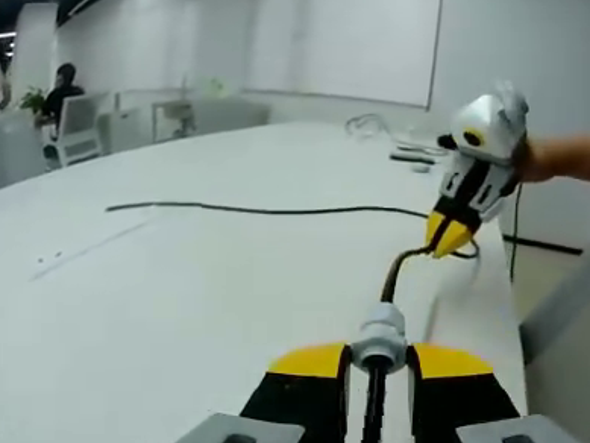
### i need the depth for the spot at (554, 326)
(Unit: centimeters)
24.4 cm or so.

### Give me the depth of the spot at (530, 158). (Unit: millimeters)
290 mm or so.

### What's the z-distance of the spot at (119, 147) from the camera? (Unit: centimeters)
The spot at (119, 147) sits about 301.8 cm away.

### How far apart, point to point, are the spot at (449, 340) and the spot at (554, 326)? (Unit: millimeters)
121 mm

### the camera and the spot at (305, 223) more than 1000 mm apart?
no

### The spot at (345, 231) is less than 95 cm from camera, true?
yes

